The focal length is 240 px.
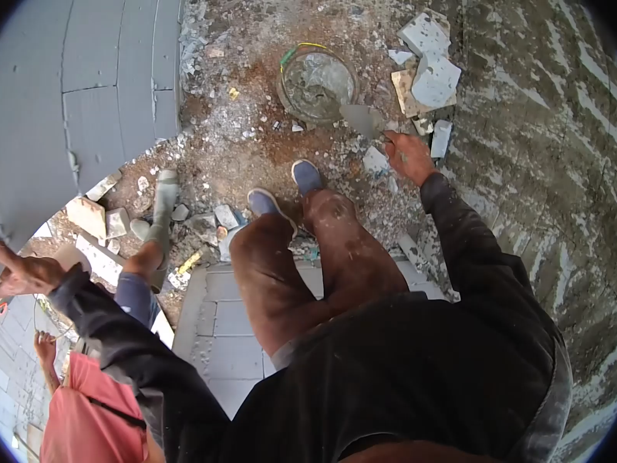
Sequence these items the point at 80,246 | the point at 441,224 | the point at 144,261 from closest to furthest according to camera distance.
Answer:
1. the point at 441,224
2. the point at 144,261
3. the point at 80,246

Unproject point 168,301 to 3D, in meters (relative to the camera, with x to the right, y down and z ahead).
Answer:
(-0.893, 0.446, 1.274)

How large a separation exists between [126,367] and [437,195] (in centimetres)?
57.7

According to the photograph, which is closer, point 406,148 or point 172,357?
point 172,357

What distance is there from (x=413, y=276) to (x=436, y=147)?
2.304 ft

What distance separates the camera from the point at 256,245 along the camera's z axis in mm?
570

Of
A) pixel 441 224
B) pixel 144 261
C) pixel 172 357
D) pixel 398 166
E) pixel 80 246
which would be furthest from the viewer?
pixel 80 246

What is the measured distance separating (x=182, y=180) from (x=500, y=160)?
1.401 meters

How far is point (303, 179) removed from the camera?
1.003 metres

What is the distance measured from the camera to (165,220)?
84.9 centimetres

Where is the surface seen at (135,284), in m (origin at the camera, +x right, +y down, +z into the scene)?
(-0.471, 0.143, 0.507)

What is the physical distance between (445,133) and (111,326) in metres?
1.244

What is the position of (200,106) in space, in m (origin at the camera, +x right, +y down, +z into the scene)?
(-0.430, -0.503, 0.787)

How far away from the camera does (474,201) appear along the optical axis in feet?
2.897

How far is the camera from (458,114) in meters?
0.893

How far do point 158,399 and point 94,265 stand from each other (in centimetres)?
132.1

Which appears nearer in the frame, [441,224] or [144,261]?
[441,224]

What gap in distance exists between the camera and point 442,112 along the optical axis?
93.5 cm

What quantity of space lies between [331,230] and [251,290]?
233 mm

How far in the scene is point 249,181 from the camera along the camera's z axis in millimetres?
1004

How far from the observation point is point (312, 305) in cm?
50.0

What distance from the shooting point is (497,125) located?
67.9 centimetres

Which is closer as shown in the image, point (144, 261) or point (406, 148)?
point (406, 148)
